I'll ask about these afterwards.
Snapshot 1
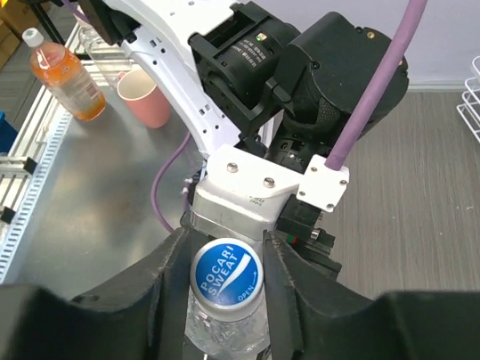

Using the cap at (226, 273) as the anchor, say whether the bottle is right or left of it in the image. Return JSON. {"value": "left"}
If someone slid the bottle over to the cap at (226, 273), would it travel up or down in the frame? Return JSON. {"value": "down"}
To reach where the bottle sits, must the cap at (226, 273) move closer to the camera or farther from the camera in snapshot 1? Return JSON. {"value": "farther"}
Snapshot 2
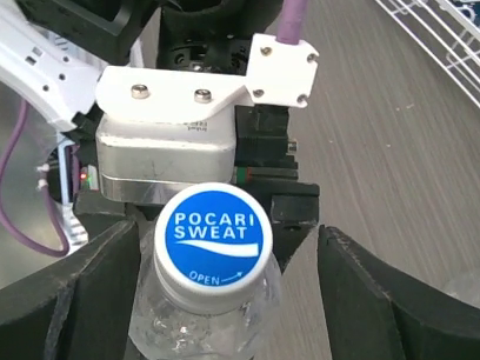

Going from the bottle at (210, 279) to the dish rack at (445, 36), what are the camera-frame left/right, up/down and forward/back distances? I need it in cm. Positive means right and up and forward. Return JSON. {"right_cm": 29.5, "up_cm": 21.8, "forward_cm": 53.1}
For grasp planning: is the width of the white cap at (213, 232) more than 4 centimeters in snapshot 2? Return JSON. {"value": false}
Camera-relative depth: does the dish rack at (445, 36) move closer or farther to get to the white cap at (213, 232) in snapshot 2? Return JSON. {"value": "closer"}
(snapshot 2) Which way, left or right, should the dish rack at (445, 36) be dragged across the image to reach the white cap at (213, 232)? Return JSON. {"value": "left"}
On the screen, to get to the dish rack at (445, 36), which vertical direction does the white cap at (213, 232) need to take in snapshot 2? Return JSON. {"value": "up"}
